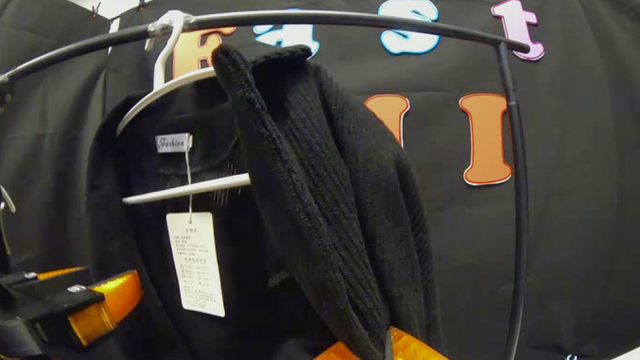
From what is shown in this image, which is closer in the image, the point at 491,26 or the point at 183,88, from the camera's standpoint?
the point at 183,88

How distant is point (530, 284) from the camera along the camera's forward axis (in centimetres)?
82.2

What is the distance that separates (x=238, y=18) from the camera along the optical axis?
0.256m

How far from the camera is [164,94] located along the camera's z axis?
0.239m

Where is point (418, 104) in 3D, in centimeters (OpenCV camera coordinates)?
(29.4, -26.6, 85.8)

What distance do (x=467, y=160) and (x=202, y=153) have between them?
827mm

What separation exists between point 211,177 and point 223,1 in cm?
114.0

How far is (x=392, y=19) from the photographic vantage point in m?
0.285

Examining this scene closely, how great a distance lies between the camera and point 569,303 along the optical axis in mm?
784

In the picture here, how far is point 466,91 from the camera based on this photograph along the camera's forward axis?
834 mm

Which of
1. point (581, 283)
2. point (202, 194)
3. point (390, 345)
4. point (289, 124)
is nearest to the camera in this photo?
point (390, 345)

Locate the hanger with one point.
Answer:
(180, 191)

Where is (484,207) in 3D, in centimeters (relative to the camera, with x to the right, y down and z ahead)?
(52.1, 9.9, 85.1)

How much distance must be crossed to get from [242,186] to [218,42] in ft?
3.257

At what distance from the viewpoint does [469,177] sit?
2.788 ft

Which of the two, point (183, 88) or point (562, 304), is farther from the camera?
point (562, 304)

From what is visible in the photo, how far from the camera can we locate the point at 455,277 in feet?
2.848

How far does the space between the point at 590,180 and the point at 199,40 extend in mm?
1597
